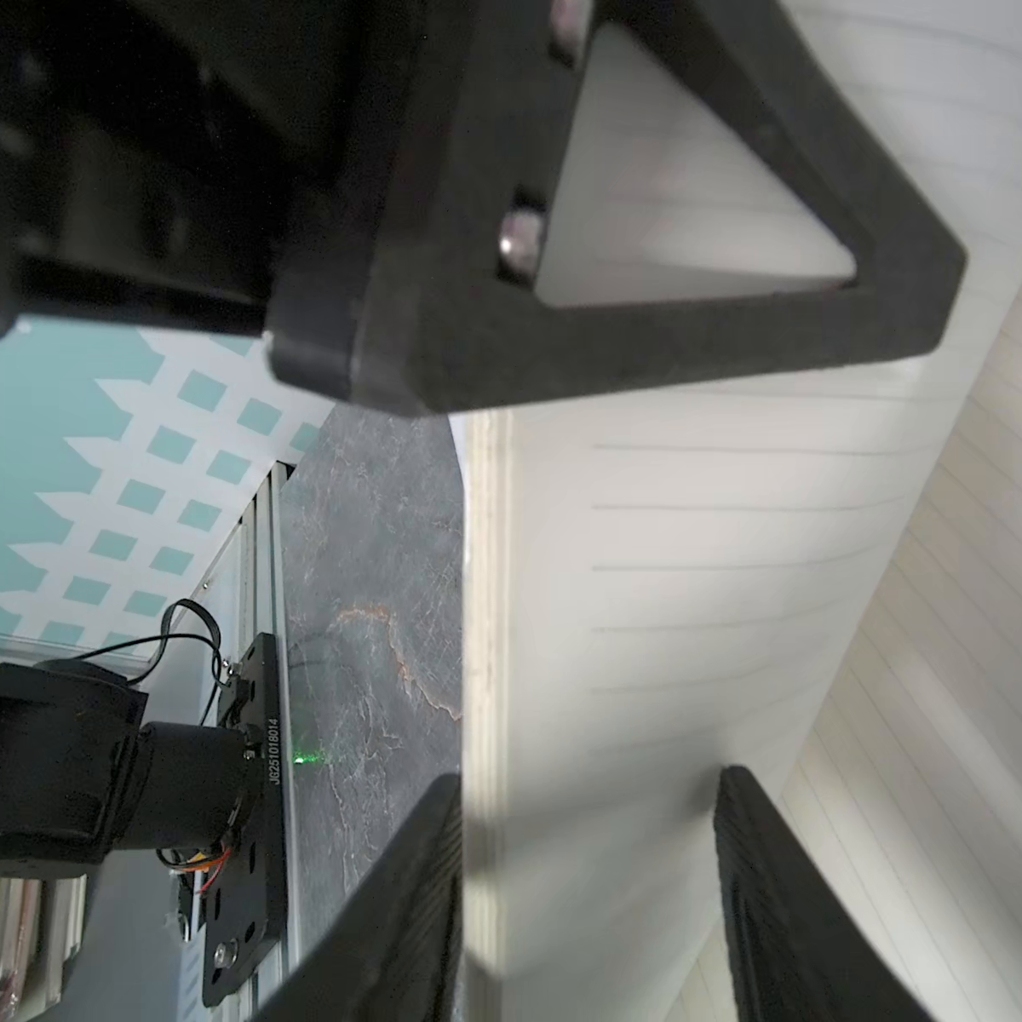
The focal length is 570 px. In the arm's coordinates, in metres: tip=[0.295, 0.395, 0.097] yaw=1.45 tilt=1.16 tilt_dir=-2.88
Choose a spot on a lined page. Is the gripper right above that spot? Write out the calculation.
Lined page: pixel (686, 523)
Going straight down, the gripper lands at: (594, 821)
Gap right in the image ≈ 0.032 m
Gap up in the image ≈ 0.035 m
Image right, in the arm's axes = (cos(yaw), sin(yaw)) = (cos(1.45), sin(1.45)) = (0.121, 0.993)
Image up, in the arm's axes = (-sin(yaw), cos(yaw)) = (-0.993, 0.121)
Move = gap right × image right + gap up × image up = 0.032 × (0.121, 0.993) + 0.035 × (-0.993, 0.121) = (-0.031, 0.036) m
Target = tip + move = (0.295, 0.395) + (-0.031, 0.036) = (0.264, 0.431) m
Distance to move = √((-0.031)² + 0.036²) = 0.048 m
Lined up (within 0.02 m)? 0.048 ≥ 0.02, so no
